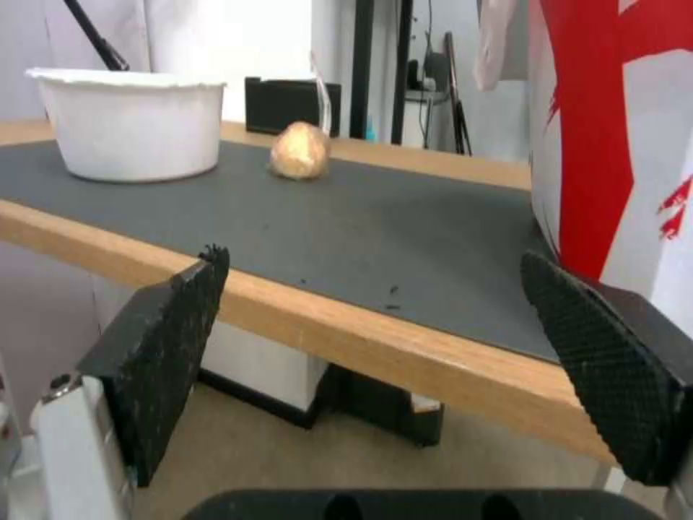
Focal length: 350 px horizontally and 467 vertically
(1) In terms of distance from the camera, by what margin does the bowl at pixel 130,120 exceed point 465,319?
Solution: 17 centimeters.
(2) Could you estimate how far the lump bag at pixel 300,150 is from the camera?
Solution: 50 centimeters.
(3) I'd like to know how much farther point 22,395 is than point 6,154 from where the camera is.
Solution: 56 centimeters.
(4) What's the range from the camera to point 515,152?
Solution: 272 centimeters.
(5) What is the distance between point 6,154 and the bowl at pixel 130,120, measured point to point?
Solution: 34 centimeters.
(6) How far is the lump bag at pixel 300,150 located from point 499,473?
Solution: 110 centimeters.
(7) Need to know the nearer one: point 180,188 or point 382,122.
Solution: Point 180,188.
